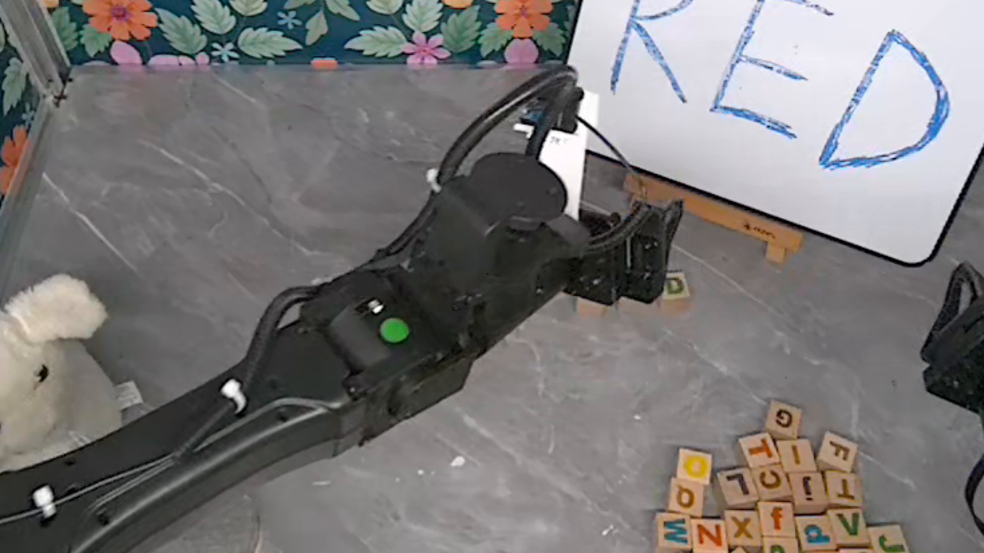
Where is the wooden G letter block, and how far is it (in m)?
(783, 421), 0.906 m
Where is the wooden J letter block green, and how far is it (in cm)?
(889, 545), 83.9 cm
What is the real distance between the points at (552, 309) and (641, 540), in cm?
24.5
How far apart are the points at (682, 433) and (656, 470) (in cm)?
4.8
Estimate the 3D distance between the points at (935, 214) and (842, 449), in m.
0.245
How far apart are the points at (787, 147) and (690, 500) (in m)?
0.361
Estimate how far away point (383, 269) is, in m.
0.584
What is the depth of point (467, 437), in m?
0.929
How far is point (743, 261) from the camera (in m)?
1.048
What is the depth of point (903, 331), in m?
0.998
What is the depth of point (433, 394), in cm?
55.0
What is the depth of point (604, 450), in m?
0.923
